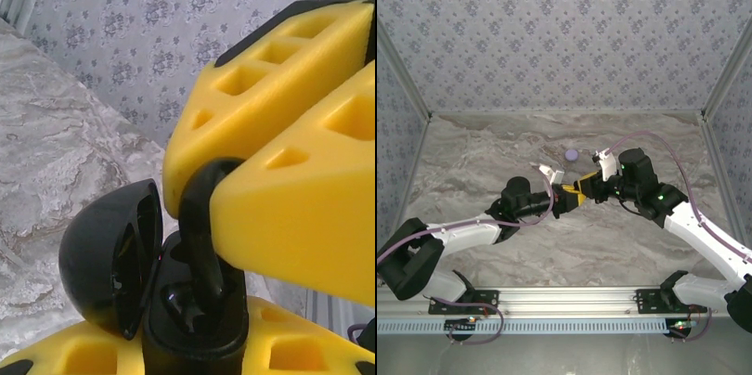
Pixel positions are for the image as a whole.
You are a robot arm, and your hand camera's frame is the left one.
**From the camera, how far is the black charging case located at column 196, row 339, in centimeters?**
Roughly 6.4 centimeters.

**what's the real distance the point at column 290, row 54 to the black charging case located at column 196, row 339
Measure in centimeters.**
Roughly 6.6 centimeters.

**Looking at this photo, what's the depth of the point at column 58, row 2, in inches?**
Roughly 27.0 inches.

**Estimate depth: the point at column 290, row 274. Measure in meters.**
Roughly 0.062 meters.

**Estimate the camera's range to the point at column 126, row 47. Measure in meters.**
Roughly 0.673 meters.

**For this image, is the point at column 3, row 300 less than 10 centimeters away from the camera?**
No.

